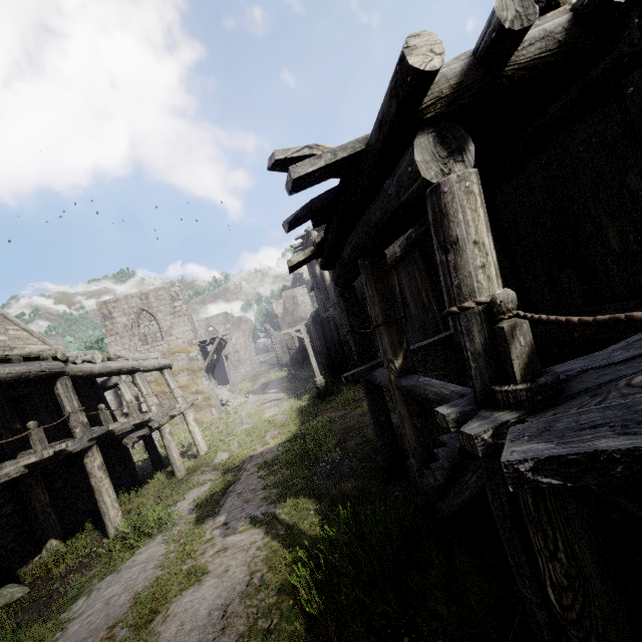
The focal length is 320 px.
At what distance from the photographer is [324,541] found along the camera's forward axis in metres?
5.03

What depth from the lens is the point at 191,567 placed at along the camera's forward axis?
508cm

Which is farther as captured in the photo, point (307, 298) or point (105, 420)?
point (307, 298)

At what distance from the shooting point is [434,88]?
100 inches

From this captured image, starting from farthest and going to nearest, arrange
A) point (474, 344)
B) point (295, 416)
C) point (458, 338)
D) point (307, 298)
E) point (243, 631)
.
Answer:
1. point (307, 298)
2. point (295, 416)
3. point (243, 631)
4. point (458, 338)
5. point (474, 344)

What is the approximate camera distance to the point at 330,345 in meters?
27.2

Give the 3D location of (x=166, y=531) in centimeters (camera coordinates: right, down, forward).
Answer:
(-340, 461, 705)

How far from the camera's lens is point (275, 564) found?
471cm

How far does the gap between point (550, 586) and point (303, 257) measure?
532cm

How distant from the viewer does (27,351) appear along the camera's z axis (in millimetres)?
8922

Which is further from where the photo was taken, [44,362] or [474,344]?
[44,362]

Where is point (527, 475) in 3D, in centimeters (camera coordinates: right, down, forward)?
(97, 73, 151)

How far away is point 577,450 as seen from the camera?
142 cm

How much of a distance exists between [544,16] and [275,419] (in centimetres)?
1668

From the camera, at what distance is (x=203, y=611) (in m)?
4.22

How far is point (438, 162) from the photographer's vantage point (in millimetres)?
2674

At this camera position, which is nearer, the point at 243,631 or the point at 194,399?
the point at 243,631

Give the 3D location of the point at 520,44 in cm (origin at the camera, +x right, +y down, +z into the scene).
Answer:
(151, -210, 244)

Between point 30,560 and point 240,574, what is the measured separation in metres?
7.78

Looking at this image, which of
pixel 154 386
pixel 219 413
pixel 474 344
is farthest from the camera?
pixel 219 413

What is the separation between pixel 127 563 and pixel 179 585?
227cm

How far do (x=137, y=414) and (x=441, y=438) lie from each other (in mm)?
11889

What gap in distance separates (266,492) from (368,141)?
7.62 metres
